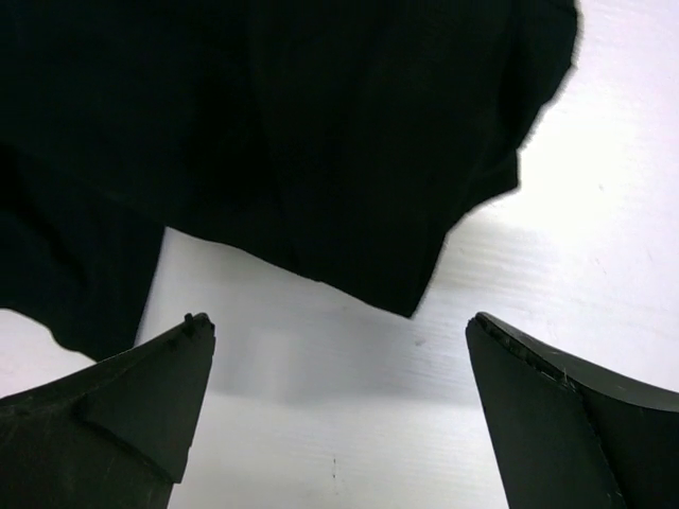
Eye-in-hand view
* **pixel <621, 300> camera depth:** 18.8 centimetres
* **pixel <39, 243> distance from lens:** 19.2 centimetres
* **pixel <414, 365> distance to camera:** 20.1 centimetres
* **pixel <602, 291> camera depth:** 18.8 centimetres
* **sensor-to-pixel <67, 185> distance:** 18.5 centimetres
